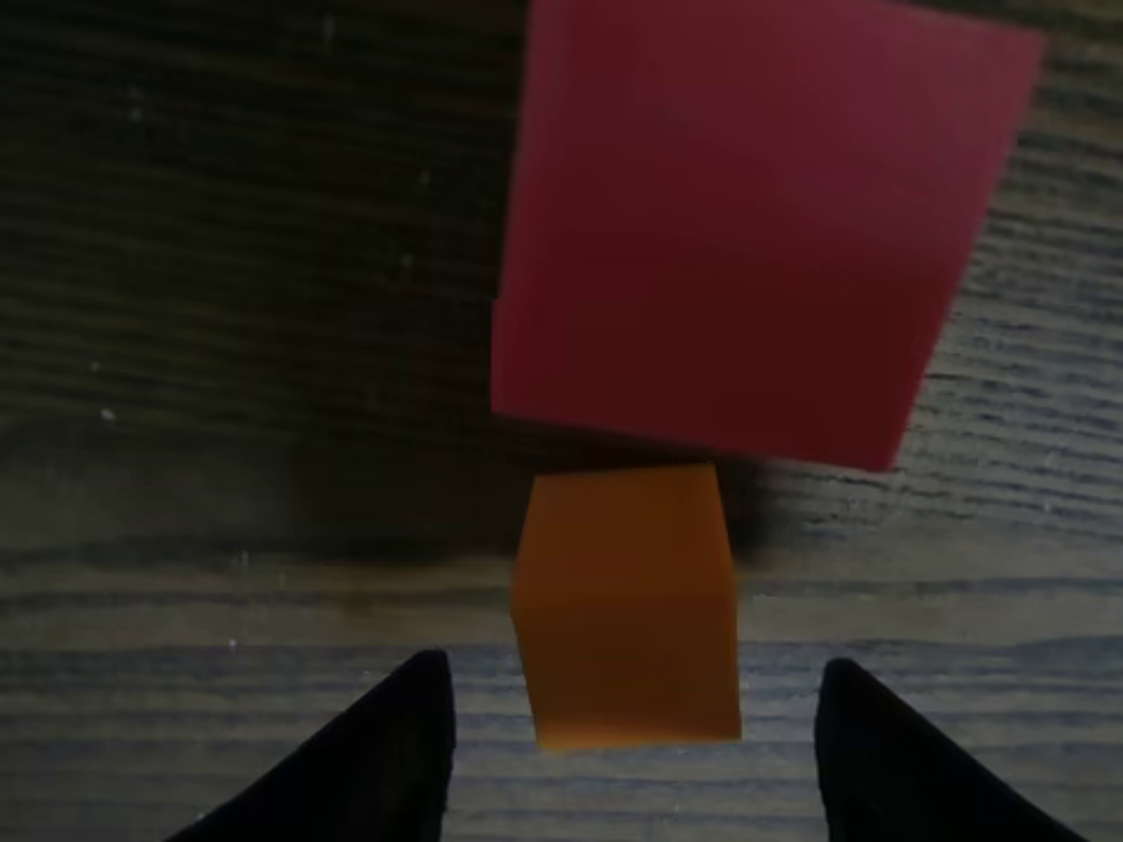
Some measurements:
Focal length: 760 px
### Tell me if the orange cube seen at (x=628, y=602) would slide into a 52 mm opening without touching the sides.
Yes

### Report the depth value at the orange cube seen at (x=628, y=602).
~8.5 cm

